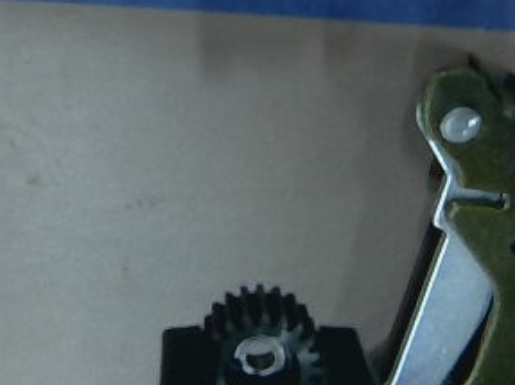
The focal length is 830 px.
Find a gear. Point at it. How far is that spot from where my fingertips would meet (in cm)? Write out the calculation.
Where the fingertips would meet: pixel (259, 379), depth ≈ 16.0 cm
Gear: pixel (268, 366), depth ≈ 14.8 cm
Ahead = object depth − fingertip depth = 14.8 − 16.0 = -1.2 cm
Right of the fingertips ≈ 0.1 cm
Down from the fingertips ≈ -0.7 cm
Straight-line distance = √(ahead² + right² + down²) = √((-1.2)² + 0.1² + (-0.7)²) = 1.4 cm
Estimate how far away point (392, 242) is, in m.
0.227
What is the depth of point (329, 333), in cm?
15.0
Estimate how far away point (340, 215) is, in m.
0.222
